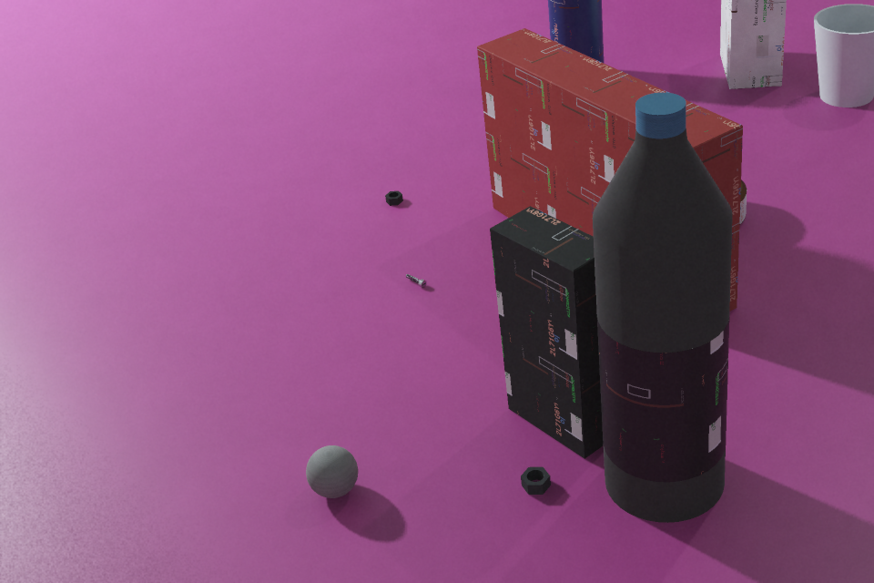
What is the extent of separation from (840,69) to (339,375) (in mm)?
667

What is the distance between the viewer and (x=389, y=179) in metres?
1.327

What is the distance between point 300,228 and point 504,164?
0.751ft

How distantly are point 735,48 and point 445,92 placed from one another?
35.0cm

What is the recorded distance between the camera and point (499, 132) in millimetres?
1179

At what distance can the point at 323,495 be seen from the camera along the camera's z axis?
912 mm

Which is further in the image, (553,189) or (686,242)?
(553,189)

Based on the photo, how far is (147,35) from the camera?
1.763m

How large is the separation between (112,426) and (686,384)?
0.503m

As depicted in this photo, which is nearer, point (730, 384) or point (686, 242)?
point (686, 242)

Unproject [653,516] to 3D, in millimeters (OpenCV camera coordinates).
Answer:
(155, 162, 867)

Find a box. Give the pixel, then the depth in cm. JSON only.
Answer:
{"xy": [549, 326], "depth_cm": 88.5}

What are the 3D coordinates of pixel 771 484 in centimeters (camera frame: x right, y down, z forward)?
(24.6, 14.2, 88.7)

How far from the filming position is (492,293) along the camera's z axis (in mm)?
1127

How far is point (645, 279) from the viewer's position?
0.751 metres

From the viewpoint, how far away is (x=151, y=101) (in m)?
1.571

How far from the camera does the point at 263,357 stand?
108.6cm

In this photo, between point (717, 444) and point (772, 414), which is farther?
point (772, 414)
